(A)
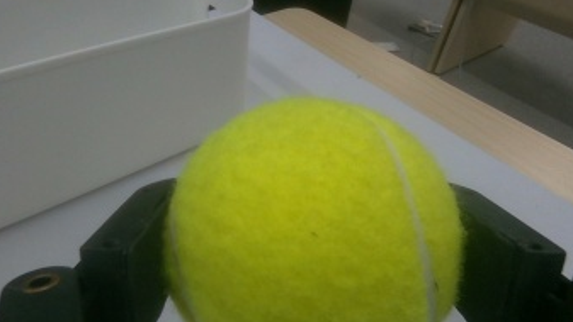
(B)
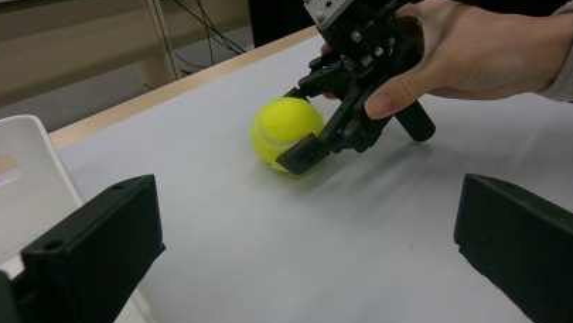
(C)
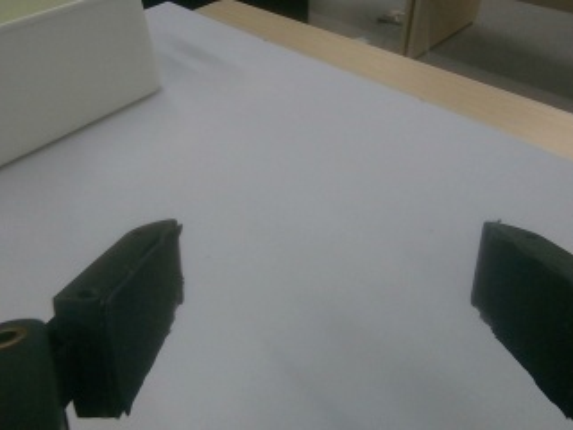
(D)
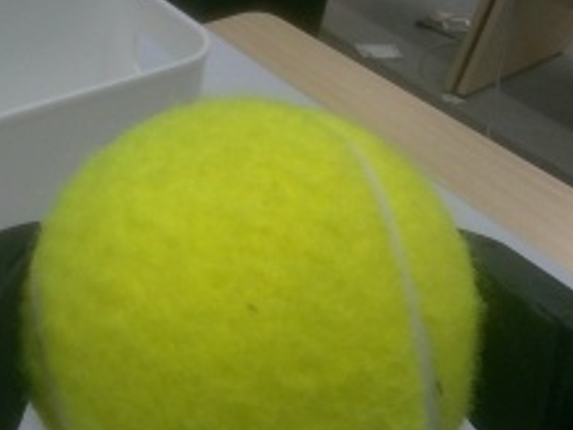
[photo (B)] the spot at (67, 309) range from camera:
5.6 centimeters
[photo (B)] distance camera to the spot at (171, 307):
19.5 centimeters
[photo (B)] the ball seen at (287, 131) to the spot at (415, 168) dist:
12.9 centimeters
